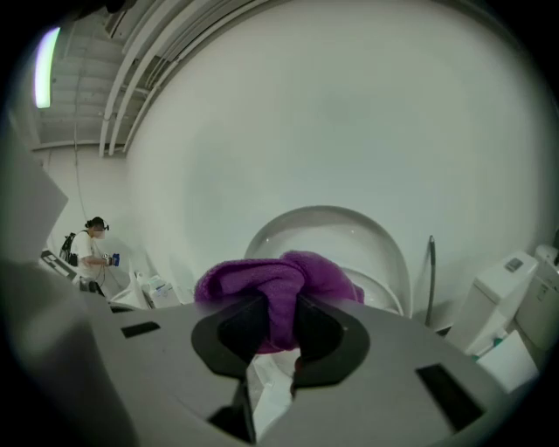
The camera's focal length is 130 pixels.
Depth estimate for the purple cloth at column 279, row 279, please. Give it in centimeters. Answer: 9 cm.
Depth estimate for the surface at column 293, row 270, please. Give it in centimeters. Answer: 9 cm.
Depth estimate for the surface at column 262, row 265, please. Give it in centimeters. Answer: 9 cm.
